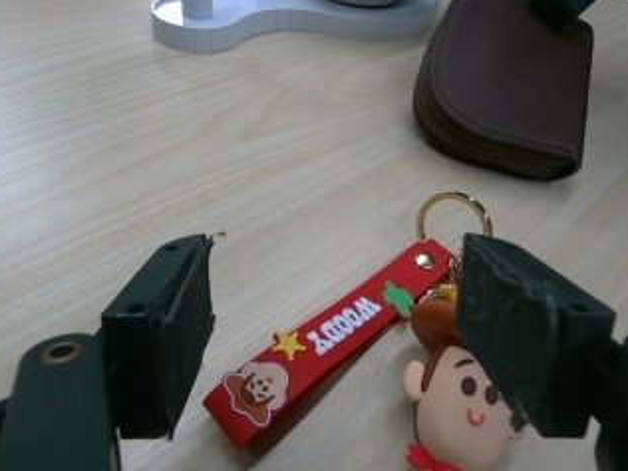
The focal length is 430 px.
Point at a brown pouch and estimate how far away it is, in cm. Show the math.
Pixel: (503, 78)
Edges: (417, 75), (587, 92)
Size in pixels = √((587 - 417)² + (92 - 75)²) = 171 px
Real size ≈ 9.0 cm
Distance from the camera = focal length × real size / size in pixels = 430 × 9.0 / 171 = 22.6 cm
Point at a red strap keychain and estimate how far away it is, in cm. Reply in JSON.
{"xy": [257, 392], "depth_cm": 11.7}
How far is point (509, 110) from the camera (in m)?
0.215
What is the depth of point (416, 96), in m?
0.236
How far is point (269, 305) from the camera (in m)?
0.153
